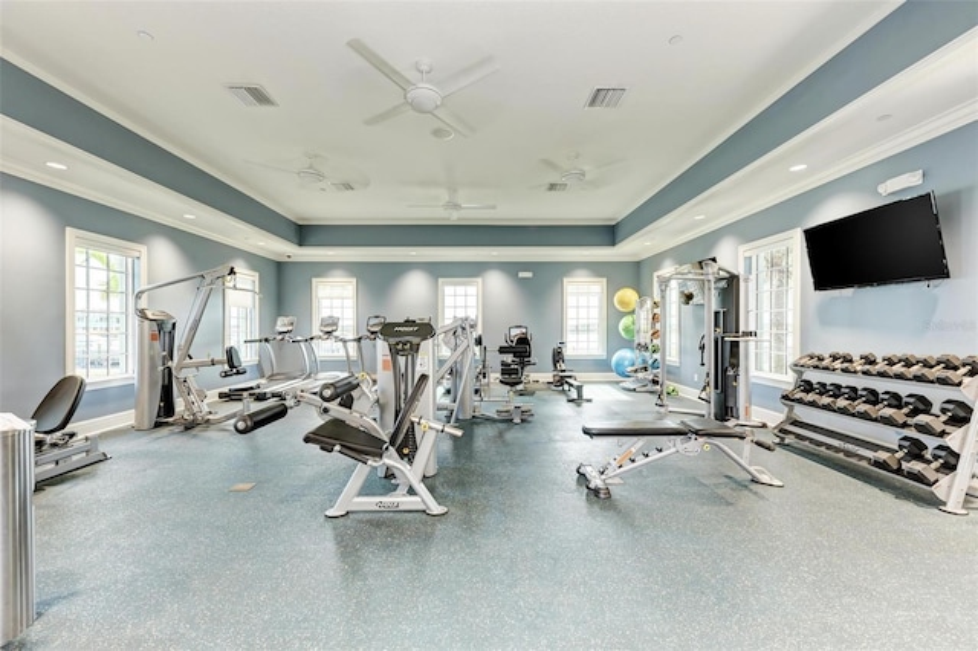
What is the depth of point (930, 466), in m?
2.598
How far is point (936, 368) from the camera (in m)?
2.634
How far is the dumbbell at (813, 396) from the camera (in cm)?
345.5
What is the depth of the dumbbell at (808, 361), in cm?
363.1
